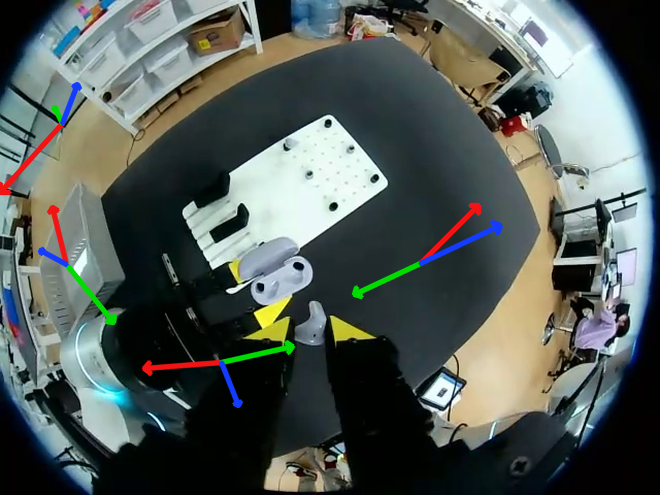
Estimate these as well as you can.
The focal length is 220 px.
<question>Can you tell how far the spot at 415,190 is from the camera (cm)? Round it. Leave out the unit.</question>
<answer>33</answer>
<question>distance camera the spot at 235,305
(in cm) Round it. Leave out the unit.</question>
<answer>30</answer>
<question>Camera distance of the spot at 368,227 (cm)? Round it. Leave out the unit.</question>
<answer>32</answer>
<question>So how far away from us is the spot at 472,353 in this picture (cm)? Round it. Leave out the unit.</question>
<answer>86</answer>
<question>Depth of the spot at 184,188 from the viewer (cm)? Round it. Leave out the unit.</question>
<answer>31</answer>
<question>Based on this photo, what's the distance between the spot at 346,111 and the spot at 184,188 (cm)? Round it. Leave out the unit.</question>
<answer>31</answer>
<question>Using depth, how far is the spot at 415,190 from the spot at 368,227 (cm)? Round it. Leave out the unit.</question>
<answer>11</answer>
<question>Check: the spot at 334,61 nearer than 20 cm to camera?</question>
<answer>nope</answer>
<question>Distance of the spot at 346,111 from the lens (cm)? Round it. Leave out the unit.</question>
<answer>34</answer>
